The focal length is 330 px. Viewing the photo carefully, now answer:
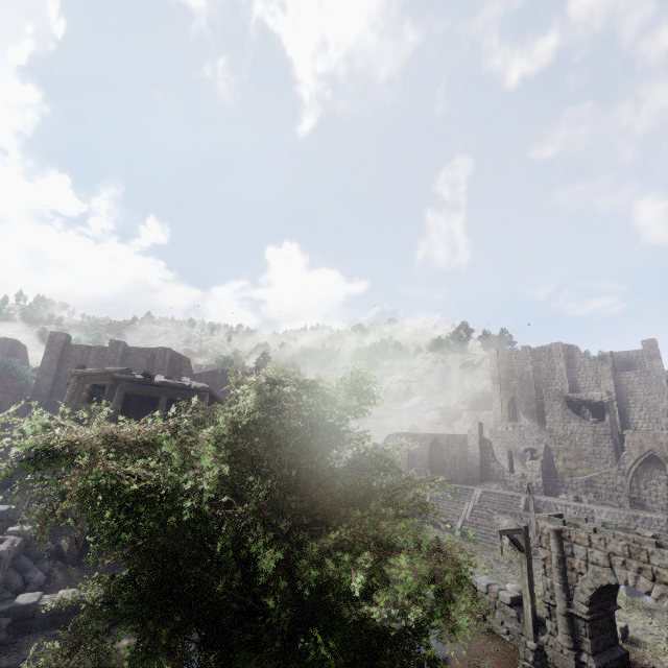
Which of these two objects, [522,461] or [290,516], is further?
[522,461]

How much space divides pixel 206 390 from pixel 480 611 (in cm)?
1800

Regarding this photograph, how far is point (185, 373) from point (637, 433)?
1578 inches

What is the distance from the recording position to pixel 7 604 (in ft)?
36.9

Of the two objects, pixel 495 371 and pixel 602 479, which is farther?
pixel 495 371

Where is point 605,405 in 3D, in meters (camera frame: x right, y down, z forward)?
(30.99, 8.15, 38.06)

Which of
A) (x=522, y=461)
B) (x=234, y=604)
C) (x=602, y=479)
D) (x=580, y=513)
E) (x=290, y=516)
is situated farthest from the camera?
(x=522, y=461)

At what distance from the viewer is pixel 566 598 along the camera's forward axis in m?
12.7

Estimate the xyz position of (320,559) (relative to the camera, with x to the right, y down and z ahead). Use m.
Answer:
(-0.15, 2.63, 3.89)

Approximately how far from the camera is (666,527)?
22.2 metres

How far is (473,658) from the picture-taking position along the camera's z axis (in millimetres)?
12250

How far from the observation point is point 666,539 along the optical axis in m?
12.1

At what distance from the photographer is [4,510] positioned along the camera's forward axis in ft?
49.1

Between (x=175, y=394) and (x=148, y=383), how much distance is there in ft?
5.11

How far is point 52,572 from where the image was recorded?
48.3 ft

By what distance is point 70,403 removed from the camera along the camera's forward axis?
1742 centimetres

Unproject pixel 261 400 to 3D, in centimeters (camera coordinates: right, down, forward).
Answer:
(-100, 91, 461)

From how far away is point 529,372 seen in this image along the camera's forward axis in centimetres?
5134

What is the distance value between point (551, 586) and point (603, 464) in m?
30.3

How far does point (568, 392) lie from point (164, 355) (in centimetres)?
5223

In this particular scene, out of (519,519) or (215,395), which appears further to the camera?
(519,519)

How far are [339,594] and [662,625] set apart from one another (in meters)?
21.5

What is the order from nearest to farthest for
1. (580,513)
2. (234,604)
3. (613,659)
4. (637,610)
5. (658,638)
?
1. (234,604)
2. (613,659)
3. (658,638)
4. (637,610)
5. (580,513)
